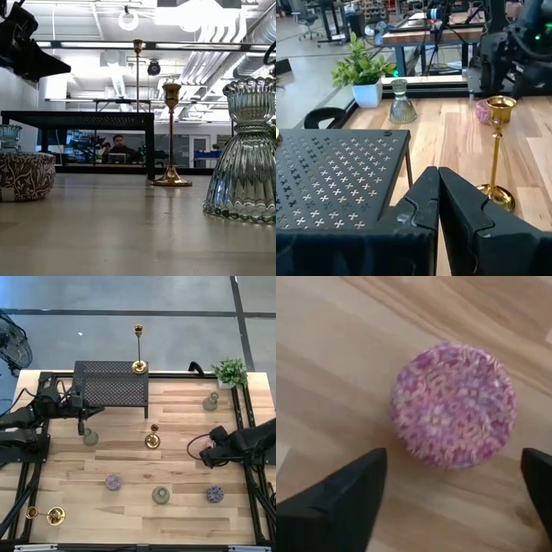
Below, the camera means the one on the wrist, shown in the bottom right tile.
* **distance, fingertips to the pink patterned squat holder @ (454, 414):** 2.0 centimetres
